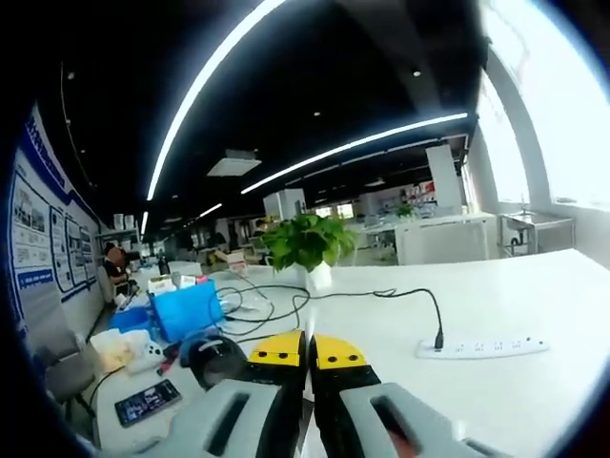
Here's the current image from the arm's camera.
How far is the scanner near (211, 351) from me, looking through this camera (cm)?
Roughly 20.9 cm from the viewpoint.
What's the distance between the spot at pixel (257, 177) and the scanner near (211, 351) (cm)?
roughly 489.7 cm
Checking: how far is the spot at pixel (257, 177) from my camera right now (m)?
Roughly 4.666 m from the viewpoint.
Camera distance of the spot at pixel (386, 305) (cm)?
About 53.2 cm from the camera.
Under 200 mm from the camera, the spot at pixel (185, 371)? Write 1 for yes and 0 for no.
0
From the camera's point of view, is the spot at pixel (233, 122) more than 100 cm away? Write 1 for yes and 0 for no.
1
